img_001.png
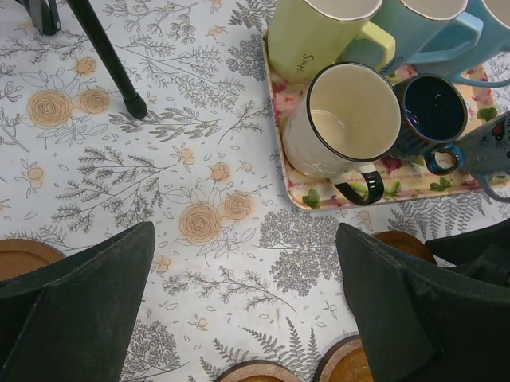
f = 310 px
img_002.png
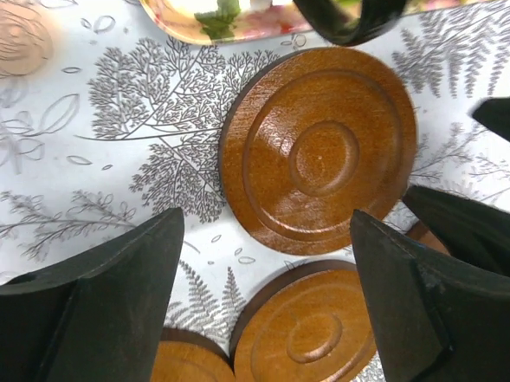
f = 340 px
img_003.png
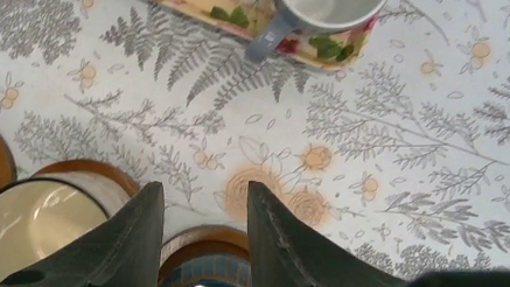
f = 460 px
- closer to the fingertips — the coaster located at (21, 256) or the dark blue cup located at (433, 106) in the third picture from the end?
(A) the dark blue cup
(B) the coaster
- B
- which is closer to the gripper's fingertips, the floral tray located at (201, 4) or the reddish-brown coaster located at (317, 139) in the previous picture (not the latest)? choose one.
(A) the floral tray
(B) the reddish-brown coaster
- B
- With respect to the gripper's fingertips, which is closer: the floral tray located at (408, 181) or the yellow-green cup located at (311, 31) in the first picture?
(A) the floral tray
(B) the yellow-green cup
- B
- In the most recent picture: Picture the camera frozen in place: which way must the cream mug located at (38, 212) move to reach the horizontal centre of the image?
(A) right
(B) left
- A
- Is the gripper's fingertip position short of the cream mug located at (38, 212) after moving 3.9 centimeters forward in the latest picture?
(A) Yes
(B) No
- A
